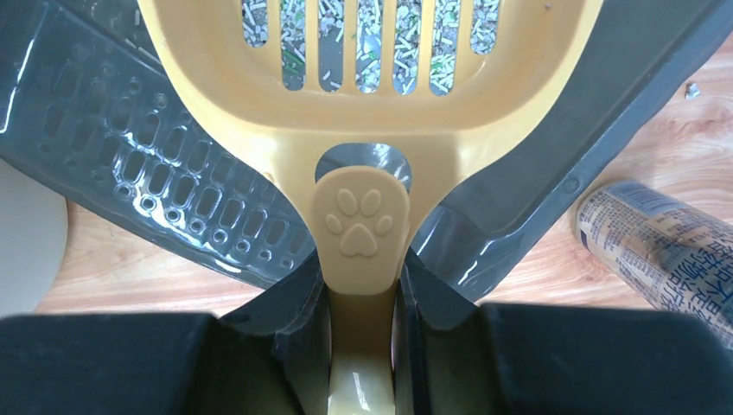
the depth at pixel 716,155?
Answer:
22.9 cm.
How far back from the lens is the can at 658,251?
Answer:
17.9 cm.
Judging from the image, how far is the can at 658,251 from the yellow slotted scoop at 363,113?
Answer:
17.2 cm.
How far is pixel 212,50 from where the picture was taken?
Answer:
9.5 cm.
At what distance from the camera does the yellow slotted scoop at 363,113 appear?
Answer:
9.8 cm.
Which sits further from the lens, pixel 146,175 or pixel 241,143?
Answer:
Pixel 146,175.
Distance between pixel 609,169 and pixel 368,271 please
Answer:
20.7 cm.
From pixel 212,50, how far is pixel 146,175?
Answer:
7.8 cm.
